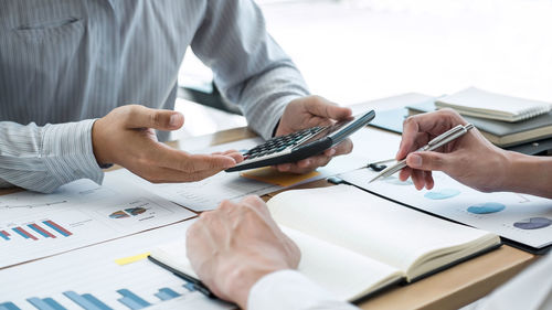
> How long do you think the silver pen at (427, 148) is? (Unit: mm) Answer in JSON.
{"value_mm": 120}
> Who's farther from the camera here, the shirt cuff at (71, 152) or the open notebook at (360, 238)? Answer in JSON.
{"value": "shirt cuff"}
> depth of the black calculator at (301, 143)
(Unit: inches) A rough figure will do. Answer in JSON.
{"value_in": 44}
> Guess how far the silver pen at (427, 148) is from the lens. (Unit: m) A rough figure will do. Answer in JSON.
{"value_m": 1.06}
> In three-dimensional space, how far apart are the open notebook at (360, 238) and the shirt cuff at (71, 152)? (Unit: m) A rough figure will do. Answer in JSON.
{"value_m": 0.35}
